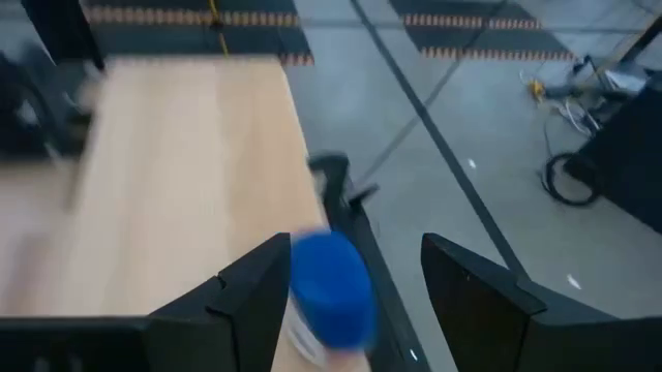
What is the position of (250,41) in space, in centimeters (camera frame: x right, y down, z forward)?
(-50.6, -93.4, 213.0)

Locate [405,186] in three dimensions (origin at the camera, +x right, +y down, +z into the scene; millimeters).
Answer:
(366, -8, 1625)

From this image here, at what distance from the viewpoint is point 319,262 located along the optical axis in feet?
0.562

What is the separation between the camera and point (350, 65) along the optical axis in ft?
7.200

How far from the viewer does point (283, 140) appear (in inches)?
13.81

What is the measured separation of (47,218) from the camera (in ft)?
1.370

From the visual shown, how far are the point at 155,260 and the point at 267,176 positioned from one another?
0.119 m

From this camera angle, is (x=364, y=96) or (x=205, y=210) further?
(x=364, y=96)

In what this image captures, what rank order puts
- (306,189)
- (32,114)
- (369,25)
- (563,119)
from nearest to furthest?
(306,189)
(32,114)
(563,119)
(369,25)

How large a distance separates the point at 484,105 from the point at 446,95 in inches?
9.98

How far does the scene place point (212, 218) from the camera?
282 millimetres

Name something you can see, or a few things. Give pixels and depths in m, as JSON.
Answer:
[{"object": "blue cap", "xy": [331, 287], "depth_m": 0.164}]

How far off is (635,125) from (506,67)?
1147 mm

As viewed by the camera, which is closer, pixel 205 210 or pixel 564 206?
pixel 205 210

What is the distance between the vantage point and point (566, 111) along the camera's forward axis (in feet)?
7.309

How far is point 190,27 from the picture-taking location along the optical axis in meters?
1.927

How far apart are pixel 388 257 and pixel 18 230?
117.5 cm

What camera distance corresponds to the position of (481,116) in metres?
2.063
